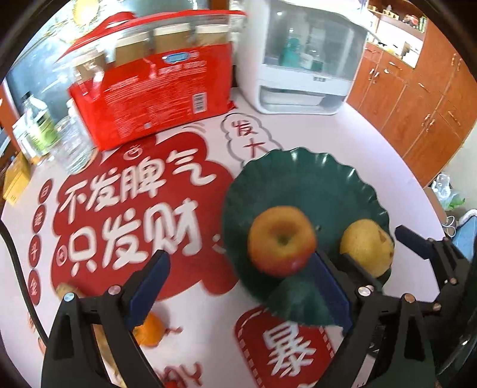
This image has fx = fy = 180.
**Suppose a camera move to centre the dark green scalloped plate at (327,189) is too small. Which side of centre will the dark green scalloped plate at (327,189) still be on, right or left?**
right

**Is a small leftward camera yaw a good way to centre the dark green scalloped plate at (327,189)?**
no

